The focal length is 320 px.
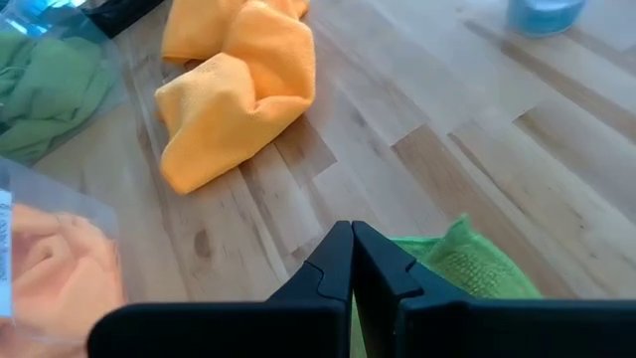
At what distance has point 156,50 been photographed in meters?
0.479

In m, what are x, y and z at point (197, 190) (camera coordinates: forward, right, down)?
(0.340, -0.133, 0.011)

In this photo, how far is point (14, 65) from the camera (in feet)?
1.345

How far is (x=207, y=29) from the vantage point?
1.284ft

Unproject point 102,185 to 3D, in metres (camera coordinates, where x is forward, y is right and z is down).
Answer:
(0.395, -0.272, 0.007)

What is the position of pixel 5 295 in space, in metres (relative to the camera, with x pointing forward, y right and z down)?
(0.203, -0.202, 0.074)

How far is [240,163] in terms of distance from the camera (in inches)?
13.22

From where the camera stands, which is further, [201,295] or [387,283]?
[201,295]

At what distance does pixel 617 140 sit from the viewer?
0.230 meters

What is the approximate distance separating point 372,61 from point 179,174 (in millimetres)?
227

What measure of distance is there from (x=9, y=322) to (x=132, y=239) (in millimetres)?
148

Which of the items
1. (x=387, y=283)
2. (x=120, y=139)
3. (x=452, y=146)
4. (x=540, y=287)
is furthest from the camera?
(x=120, y=139)

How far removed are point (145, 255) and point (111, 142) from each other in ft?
0.610

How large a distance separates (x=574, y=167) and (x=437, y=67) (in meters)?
0.143

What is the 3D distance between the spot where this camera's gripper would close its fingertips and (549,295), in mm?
175

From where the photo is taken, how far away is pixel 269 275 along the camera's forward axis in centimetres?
27.5

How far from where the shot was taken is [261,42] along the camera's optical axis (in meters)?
0.335

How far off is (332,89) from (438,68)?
105mm

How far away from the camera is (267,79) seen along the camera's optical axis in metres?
0.333

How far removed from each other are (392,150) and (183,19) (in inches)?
12.35

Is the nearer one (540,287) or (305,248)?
(540,287)

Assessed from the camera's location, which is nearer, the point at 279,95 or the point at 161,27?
the point at 279,95

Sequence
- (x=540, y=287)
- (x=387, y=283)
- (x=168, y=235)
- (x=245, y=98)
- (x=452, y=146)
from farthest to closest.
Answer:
(x=168, y=235) → (x=245, y=98) → (x=452, y=146) → (x=540, y=287) → (x=387, y=283)

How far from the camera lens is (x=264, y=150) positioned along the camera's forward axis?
0.332 m

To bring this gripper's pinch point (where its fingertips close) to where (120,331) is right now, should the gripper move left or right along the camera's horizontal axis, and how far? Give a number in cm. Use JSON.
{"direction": "left", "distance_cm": 3.3}

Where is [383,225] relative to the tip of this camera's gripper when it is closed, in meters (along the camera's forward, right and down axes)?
(0.152, 0.038, 0.018)

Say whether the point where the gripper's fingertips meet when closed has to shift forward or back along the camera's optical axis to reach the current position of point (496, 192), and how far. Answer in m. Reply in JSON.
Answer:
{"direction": "forward", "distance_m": 0.133}
